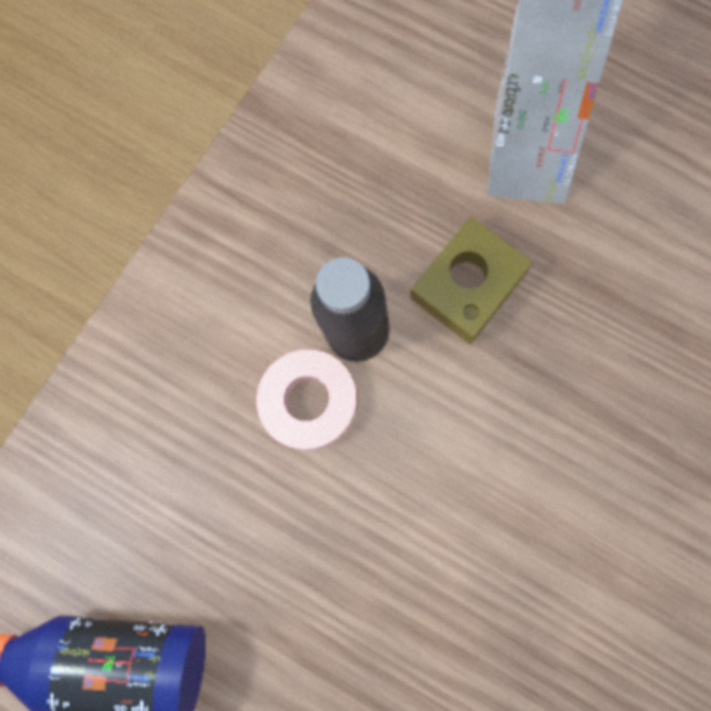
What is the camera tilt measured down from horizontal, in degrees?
79
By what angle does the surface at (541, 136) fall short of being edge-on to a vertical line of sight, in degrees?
23
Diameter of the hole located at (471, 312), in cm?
1.2
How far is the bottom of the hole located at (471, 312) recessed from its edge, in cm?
0.7
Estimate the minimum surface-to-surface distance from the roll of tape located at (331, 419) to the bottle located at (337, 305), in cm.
0.4
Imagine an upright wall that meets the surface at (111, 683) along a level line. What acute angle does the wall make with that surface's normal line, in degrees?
4
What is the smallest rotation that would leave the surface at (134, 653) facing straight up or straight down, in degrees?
31
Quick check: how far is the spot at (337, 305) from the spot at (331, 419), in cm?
12.4
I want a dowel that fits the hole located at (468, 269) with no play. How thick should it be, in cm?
2.8
